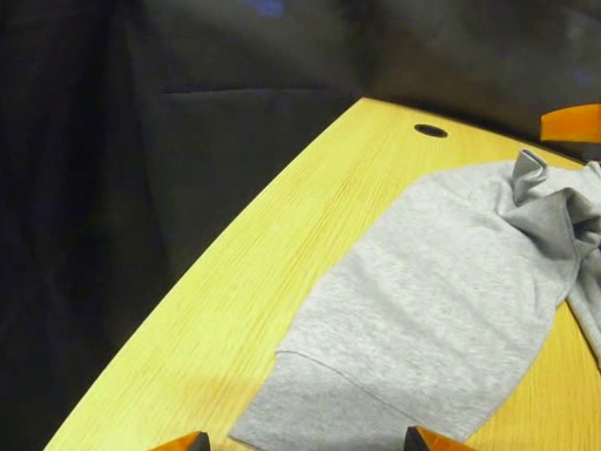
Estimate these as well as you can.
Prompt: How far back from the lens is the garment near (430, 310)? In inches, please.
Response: 8.9

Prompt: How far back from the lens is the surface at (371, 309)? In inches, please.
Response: 8.8

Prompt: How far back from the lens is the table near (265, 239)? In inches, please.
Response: 11.1

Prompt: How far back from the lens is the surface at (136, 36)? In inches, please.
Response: 19.6

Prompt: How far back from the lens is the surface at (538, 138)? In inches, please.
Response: 22.1

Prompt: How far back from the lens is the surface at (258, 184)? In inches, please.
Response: 27.7

